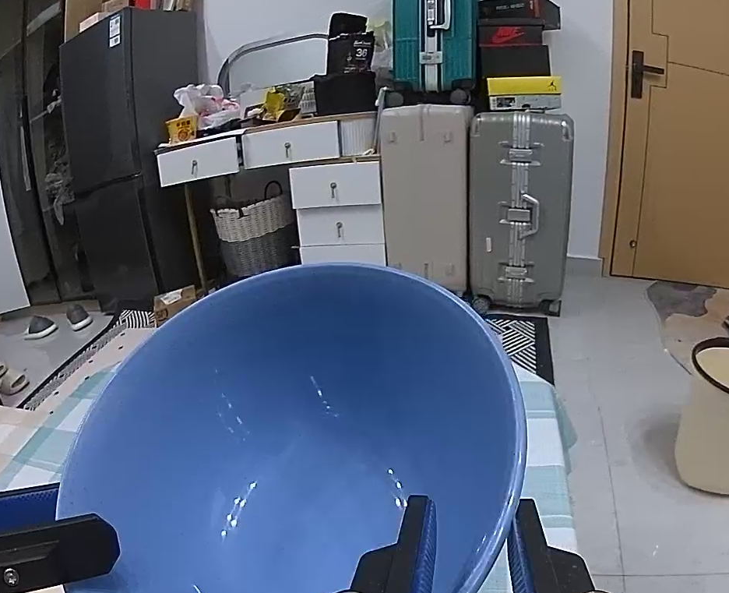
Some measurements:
Give me the direct distance from pixel (463, 474) to pixel (601, 126). Report lengths in meters. Answer: 2.41
How far do you reckon the large blue bowl seen at (291, 434) is from pixel (141, 319) in meters? Answer: 2.53
